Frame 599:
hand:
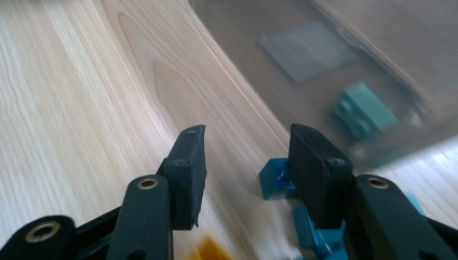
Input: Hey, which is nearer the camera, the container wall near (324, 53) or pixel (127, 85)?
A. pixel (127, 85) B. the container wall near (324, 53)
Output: A.
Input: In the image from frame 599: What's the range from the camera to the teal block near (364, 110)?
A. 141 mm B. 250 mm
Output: A.
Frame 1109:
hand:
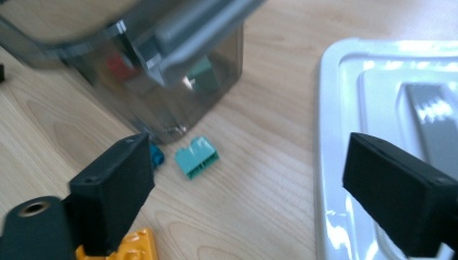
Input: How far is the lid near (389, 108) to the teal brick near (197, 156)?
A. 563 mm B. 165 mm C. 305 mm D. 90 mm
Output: B.
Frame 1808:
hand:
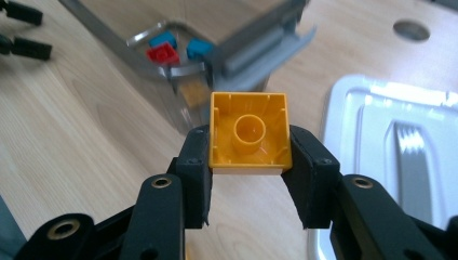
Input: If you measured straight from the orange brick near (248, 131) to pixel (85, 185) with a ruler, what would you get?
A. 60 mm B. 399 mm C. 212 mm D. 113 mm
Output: C.
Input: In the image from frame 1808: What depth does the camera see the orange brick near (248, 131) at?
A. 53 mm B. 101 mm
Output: B.
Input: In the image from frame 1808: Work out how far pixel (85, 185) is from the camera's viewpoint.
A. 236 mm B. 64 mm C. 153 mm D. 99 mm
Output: A.
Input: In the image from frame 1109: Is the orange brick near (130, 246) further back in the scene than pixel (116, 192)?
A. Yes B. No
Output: A.
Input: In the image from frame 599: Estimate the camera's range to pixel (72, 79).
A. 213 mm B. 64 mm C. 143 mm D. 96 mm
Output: C.
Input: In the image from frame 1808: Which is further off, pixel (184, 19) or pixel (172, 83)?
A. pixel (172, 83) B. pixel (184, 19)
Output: B.
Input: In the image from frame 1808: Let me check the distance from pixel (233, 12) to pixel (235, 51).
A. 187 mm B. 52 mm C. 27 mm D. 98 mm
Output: A.
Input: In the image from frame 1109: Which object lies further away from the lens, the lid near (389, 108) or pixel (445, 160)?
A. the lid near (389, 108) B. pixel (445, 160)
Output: A.
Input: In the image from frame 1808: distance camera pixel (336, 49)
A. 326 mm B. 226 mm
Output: A.
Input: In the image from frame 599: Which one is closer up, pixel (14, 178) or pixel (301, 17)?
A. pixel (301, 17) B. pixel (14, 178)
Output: B.
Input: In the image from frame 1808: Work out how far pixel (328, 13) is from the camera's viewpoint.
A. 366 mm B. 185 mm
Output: A.
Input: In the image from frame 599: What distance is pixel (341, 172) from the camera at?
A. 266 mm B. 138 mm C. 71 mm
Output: C.
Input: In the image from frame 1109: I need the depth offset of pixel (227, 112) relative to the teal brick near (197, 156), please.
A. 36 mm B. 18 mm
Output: A.
